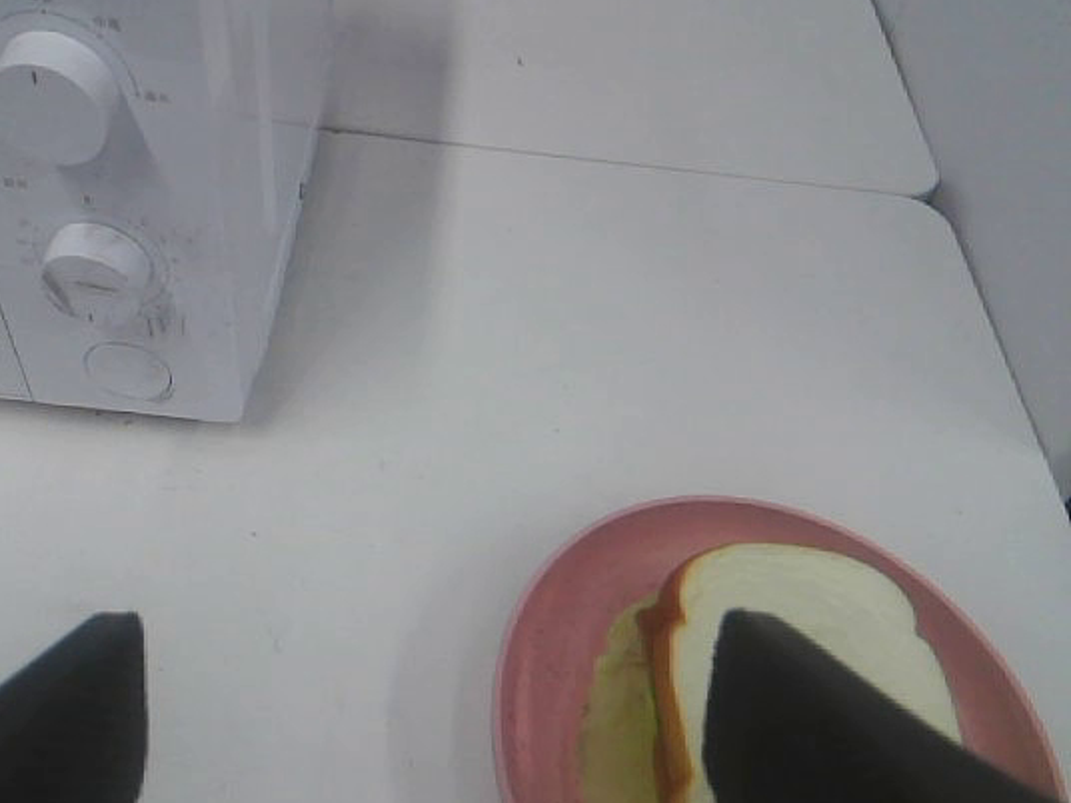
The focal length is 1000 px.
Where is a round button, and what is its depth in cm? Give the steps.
Position in the image: (52, 88)
Edges: (26, 150), (79, 43)
Apparent size = sqrt((79 - 26)^2 + (150 - 43)^2) = 119 px
Real size ≈ 3.7 cm
Depth = focal length * real size / apparent size = 1000 * 3.7 / 119 = 31.1 cm
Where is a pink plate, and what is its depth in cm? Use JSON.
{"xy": [616, 562], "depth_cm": 41.5}
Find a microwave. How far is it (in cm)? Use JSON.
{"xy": [52, 174], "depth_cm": 34.0}
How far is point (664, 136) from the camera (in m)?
0.63
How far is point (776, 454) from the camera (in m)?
0.48
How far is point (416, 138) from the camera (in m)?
0.61
